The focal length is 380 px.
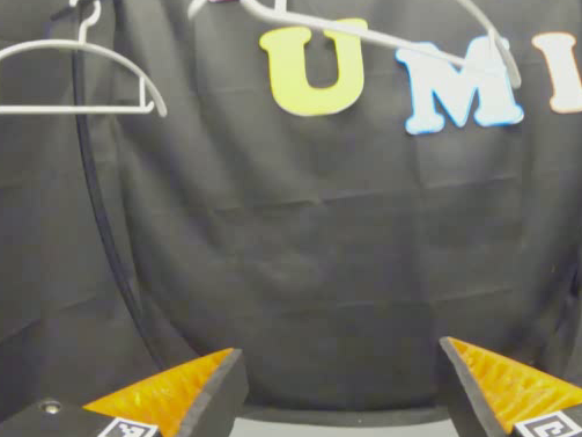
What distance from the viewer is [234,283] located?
3.608 ft

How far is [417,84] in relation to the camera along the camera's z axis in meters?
0.925

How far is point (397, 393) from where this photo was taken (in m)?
1.121

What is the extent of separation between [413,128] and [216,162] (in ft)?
1.870

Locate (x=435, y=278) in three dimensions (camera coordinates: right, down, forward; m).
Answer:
(0.411, 0.209, 1.003)

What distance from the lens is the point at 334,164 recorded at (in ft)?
3.262

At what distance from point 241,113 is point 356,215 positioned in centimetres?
46.4

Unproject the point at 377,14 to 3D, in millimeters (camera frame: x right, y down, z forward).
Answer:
(242, -667, 899)

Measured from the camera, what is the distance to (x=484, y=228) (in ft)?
3.133

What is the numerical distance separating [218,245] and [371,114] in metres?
0.615

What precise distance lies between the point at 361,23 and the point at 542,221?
86.5 cm

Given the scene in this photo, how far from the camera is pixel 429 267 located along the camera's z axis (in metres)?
0.999

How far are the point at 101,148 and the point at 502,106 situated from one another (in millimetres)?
1213

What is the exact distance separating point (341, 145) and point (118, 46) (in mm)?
855

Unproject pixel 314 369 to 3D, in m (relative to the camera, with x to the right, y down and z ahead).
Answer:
(0.062, 0.573, 1.142)

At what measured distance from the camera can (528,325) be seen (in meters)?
0.991

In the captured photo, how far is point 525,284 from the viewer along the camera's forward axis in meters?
0.964

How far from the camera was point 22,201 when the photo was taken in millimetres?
770
